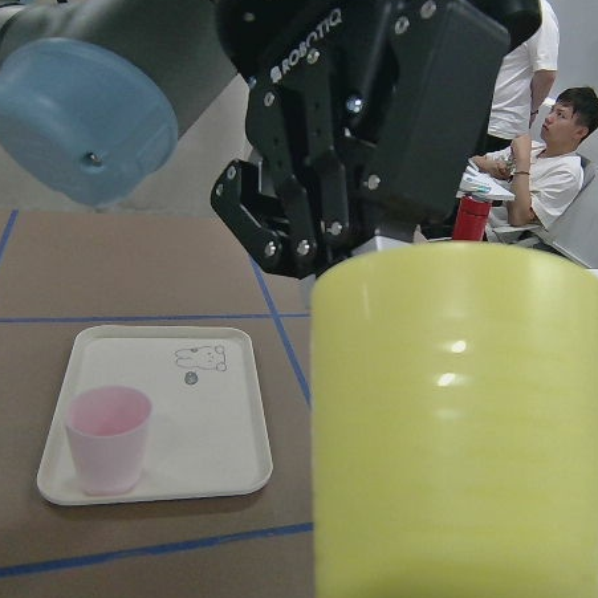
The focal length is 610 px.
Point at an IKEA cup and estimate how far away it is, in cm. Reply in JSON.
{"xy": [108, 417], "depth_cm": 59.9}
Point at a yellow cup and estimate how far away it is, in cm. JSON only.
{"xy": [462, 354], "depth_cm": 13.4}
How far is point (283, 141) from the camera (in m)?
0.218
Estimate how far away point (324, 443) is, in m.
0.150
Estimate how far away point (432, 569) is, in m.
0.148
